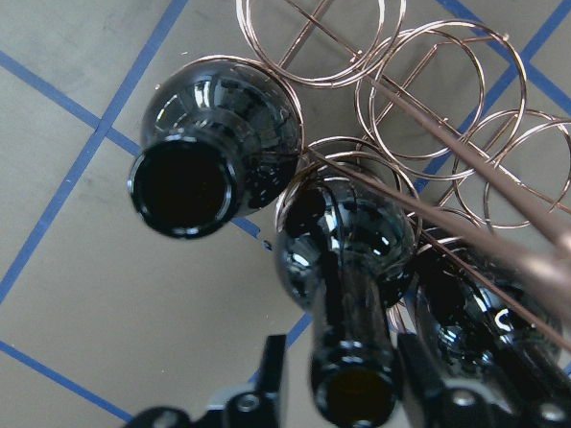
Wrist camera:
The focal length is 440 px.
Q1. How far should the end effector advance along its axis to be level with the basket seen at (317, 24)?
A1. About 19.1 centimeters

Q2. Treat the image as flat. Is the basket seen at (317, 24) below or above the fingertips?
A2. Above

